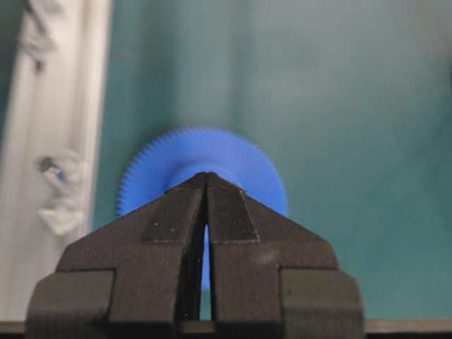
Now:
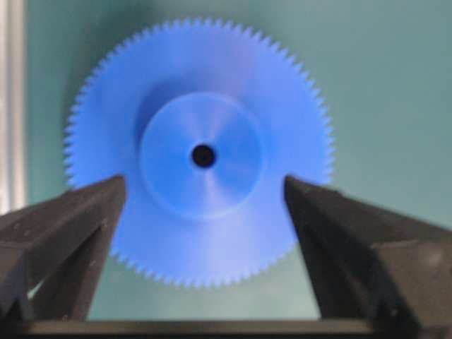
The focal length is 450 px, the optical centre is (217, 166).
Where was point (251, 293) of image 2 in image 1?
hidden
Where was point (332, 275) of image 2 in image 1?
on the gripper
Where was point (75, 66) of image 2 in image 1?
[124, 138]
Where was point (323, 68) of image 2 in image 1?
[281, 141]
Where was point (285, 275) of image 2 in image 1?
hidden
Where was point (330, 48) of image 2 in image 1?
[284, 130]
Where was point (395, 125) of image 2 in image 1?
[332, 175]
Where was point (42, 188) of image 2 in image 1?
[98, 211]
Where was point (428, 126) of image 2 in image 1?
[354, 175]
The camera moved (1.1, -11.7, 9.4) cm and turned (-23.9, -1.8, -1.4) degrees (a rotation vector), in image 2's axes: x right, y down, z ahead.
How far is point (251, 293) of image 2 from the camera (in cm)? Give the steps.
Same point in image 1: hidden, so can't triangulate
Depth: about 24.5 cm
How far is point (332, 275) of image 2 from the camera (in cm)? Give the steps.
Same point in image 1: it moves with the camera, so can't triangulate
Depth: about 13.0 cm
